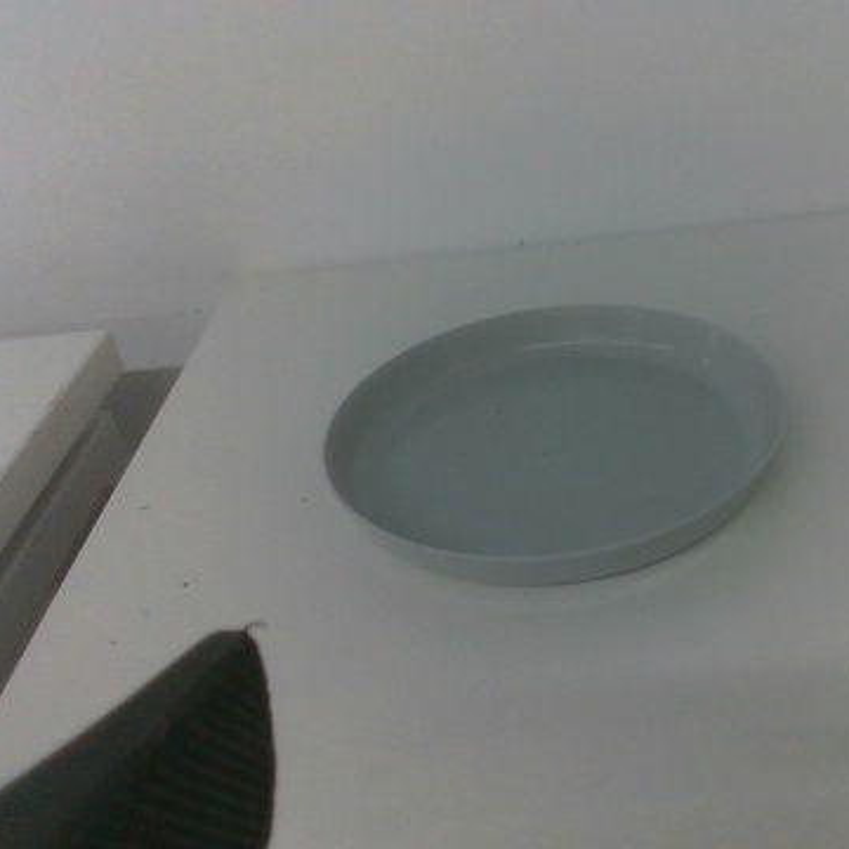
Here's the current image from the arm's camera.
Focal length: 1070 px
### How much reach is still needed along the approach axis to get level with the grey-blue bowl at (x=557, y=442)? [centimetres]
30.5 cm

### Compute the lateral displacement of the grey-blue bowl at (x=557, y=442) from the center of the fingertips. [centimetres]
0.5 cm left

